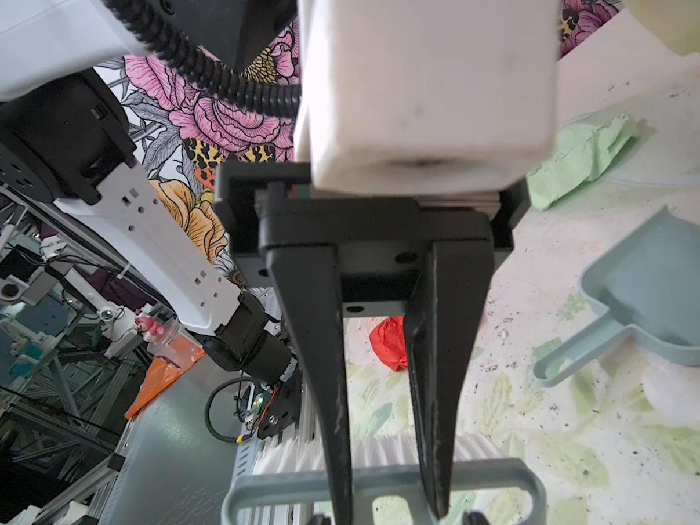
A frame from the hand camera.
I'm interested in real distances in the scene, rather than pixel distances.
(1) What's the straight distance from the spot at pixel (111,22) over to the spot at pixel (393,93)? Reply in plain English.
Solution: It's about 22 centimeters.
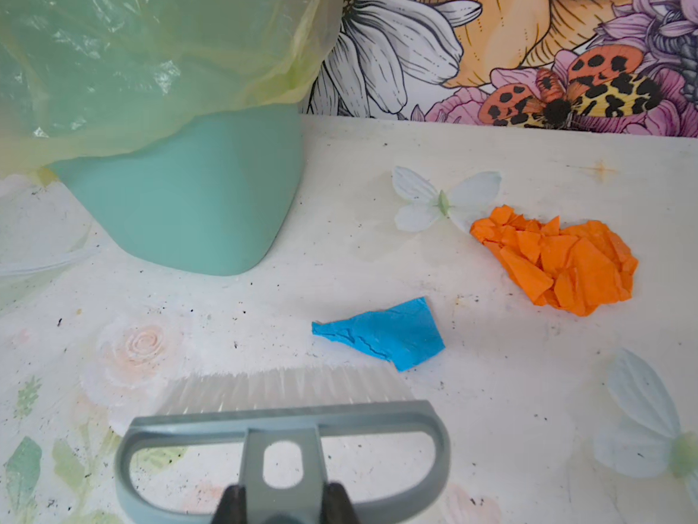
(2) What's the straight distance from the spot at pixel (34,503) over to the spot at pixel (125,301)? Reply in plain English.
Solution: It's about 17 centimeters.
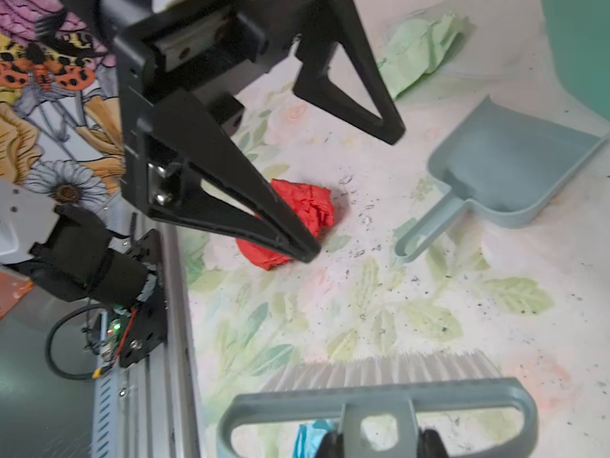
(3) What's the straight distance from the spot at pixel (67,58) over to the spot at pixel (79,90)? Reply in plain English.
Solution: It's about 5 centimeters.
